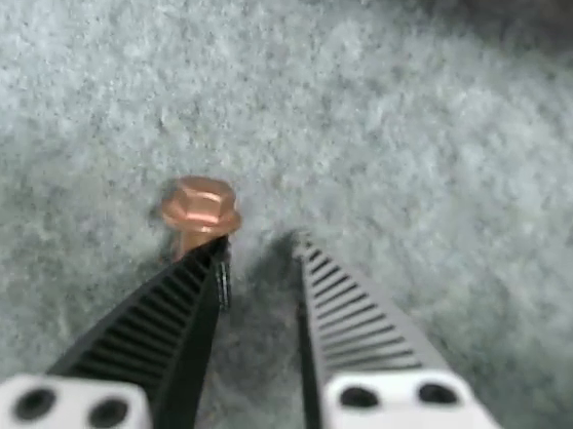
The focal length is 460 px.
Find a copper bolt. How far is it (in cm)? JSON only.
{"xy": [201, 207], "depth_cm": 10.6}
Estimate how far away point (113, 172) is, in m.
0.12
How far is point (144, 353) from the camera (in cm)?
9.3
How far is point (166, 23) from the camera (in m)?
0.11
